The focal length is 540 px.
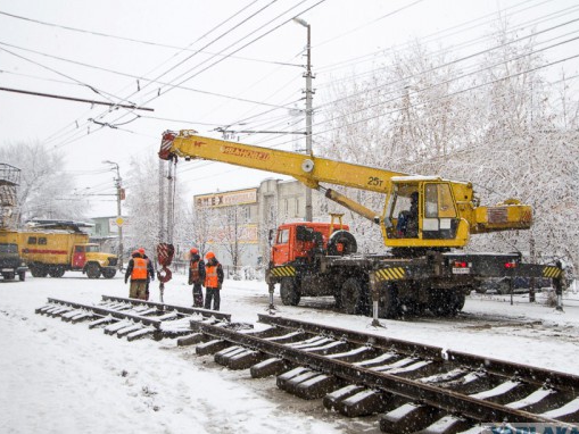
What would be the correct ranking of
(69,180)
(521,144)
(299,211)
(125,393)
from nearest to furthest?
(125,393), (521,144), (299,211), (69,180)

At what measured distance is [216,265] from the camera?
13.8 metres

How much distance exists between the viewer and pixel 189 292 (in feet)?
73.5

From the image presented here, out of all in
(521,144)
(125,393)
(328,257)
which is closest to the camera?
(125,393)

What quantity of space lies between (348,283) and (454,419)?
1020 cm

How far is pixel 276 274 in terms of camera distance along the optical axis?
16755 millimetres

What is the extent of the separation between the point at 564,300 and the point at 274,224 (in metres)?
26.6

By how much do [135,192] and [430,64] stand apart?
3632 cm

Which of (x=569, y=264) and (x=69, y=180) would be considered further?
(x=69, y=180)

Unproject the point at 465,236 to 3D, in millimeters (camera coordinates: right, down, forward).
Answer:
(4273, 482, 12804)

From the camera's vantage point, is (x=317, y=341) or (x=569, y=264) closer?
(x=317, y=341)

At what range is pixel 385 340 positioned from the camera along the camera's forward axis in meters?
7.46

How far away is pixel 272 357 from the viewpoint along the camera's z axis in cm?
751

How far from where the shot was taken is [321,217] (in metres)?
28.1

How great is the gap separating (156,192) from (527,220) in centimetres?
4255

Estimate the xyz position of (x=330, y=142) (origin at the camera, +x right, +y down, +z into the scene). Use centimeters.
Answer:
(206, -374, 2684)

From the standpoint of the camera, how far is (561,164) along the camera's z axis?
1774 centimetres

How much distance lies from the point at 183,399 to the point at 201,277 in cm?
885

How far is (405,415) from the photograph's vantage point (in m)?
4.84

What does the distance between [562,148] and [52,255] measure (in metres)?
30.4

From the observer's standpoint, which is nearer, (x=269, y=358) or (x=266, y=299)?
(x=269, y=358)

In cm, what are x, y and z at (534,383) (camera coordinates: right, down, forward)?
(256, 175, 548)

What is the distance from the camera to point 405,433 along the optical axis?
4806 millimetres
